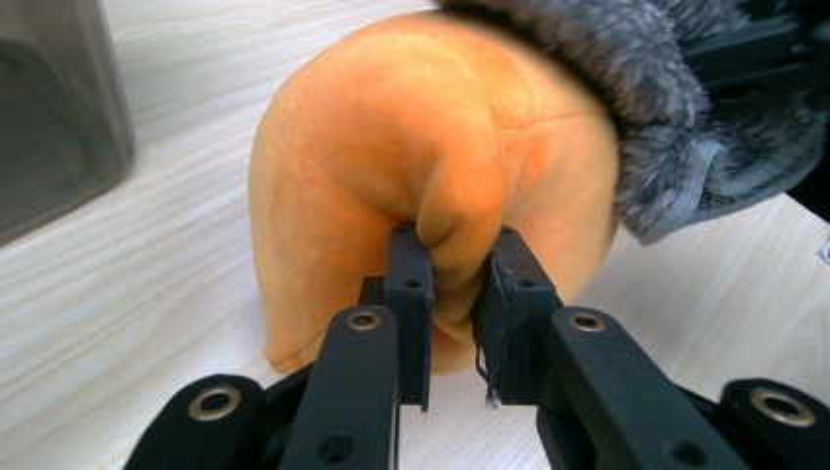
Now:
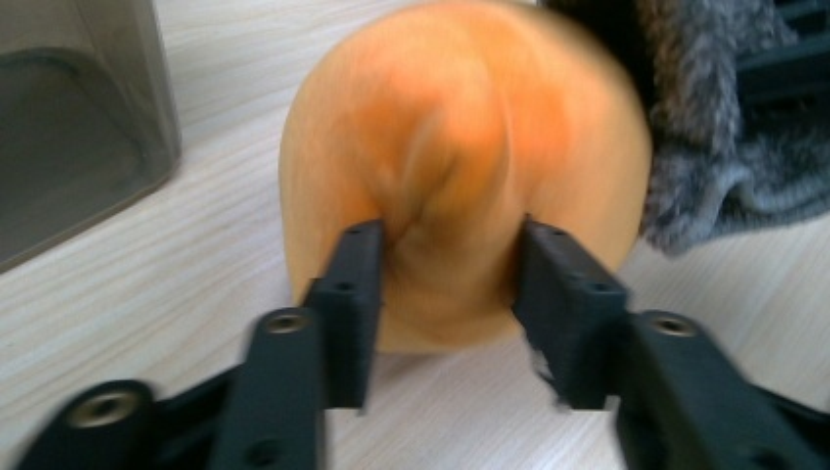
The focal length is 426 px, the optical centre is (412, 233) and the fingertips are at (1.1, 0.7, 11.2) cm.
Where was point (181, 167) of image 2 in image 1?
[134, 167]
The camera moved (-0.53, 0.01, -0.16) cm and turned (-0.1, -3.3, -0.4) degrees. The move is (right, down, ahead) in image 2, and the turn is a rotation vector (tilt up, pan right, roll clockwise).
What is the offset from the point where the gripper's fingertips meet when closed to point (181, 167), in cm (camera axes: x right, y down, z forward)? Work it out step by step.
Match in image 1: (134, 167)
Lens distortion: small
With the camera's turn undone = (134, 167) rotated by (0.1, 3.3, 0.4) degrees = (168, 167)
Shift in x = 168 - 181 = -13 px
Pixels from centre = 168 - 412 = -244 px
Depth = (focal length * move right - pixels from centre * move ahead) / shift = (426 * (-0.53) - (-244) * (-0.16)) / (-13) = (-225.78 - 39.04) / (-13) = -264.82 / (-13) = 20.4 cm
Right of the camera = (x - centre x) * depth / focal length = (181 - 412) * 20.4 / 426 = -11.1 cm
Down from the camera = (y - centre y) * depth / focal length = (167 - 233) * 20.4 / 426 = -3.2 cm
From the fingertips = (right, down, depth) - fingertips = (-11.1, -3.2, 20.4) - (1.1, 0.7, 11.2) = (-12.2, -3.9, 9.2) cm
Between the fingers? no
